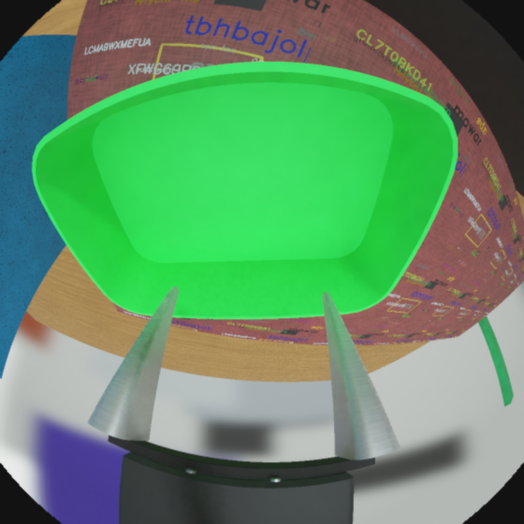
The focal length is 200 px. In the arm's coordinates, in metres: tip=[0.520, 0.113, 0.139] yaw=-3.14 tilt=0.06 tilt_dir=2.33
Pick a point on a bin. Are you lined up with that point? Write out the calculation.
Bin: at (249, 189)
Going straight down, the gripper lands at: (252, 204)
Offset right in the picture: about -0.002 m
Offset up in the picture: about 0.017 m
Picture right, in the arm's axes = (cos(yaw), sin(yaw)) = (cos(-3.14), sin(-3.14)) = (-1.000, -0.002)
Picture up, in the arm's axes = (-sin(yaw), cos(yaw)) = (0.002, -1.000)
Move = offset right * picture right + offset up * picture up = -0.002 * (-1.000, -0.002) + 0.017 * (0.002, -1.000) = (0.002, -0.017) m
New position = tip + move = (0.520, 0.113) + (0.002, -0.017) = (0.522, 0.096) m
Length of the move = sqrt(0.002^2 + (-0.017)^2) = 0.017 m
Lined up (within 0.02 m)? 0.017 < 0.02, so yes
